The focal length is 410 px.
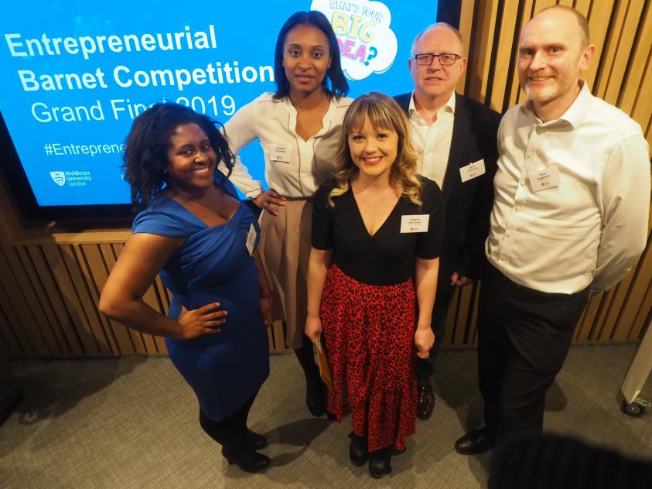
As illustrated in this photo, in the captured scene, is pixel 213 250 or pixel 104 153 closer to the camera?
pixel 213 250

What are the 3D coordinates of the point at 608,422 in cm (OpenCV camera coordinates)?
(160, 101, 232)

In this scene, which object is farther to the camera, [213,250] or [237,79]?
[237,79]

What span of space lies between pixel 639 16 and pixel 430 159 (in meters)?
1.17

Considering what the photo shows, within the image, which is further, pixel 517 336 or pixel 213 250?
pixel 517 336

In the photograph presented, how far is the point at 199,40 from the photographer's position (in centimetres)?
206

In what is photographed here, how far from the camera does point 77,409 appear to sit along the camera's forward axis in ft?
8.45

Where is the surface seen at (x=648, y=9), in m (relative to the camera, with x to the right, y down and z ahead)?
(1.47, -1.07, 1.86)

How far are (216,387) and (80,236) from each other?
1.49 metres

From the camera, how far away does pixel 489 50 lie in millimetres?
1971

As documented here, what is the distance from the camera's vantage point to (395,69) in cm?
216

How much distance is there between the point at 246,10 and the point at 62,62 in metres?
0.99

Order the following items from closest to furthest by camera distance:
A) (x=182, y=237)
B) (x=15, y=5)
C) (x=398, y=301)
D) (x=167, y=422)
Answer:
(x=182, y=237), (x=398, y=301), (x=15, y=5), (x=167, y=422)

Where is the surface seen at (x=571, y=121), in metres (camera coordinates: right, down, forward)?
(0.85, -0.43, 1.42)

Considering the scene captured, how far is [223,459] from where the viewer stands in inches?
87.8

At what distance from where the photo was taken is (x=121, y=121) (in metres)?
2.26

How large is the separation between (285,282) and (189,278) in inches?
28.1

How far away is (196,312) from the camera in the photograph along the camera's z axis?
58.9 inches

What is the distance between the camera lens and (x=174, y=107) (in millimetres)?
1366

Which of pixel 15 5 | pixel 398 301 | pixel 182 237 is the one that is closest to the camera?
pixel 182 237

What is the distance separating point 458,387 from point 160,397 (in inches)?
75.3

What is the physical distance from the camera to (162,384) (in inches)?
107

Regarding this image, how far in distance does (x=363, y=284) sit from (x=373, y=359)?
0.36m
